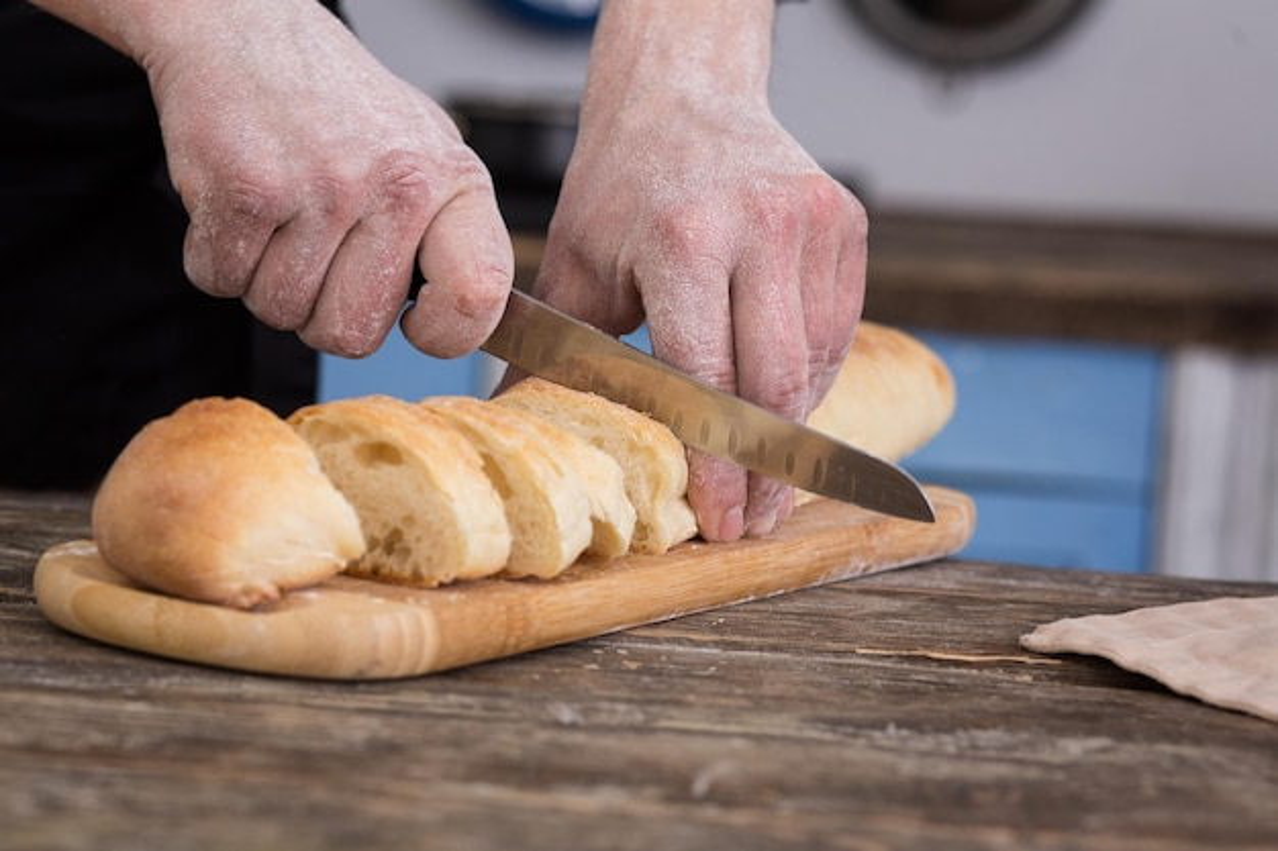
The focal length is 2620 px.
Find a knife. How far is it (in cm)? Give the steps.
Location: (701, 409)
Edges: (501, 323), (934, 515)
Size in pixels = √((934 - 501)² + (515 - 323)²) = 474 px
True size ≈ 14.9 cm
Depth = focal length · true size / size in pixels = 2620 · 14.9 / 474 = 82.4 cm
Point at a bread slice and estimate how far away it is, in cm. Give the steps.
Location: (223, 507)
Edges: (99, 490), (358, 527)
Size in pixels = √((358 - 99)² + (527 - 490)²) = 262 px
True size ≈ 7.1 cm
Depth = focal length · true size / size in pixels = 2620 · 7.1 / 262 = 71.0 cm
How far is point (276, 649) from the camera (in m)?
0.690
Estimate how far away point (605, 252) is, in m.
0.877
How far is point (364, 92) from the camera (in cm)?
79.5
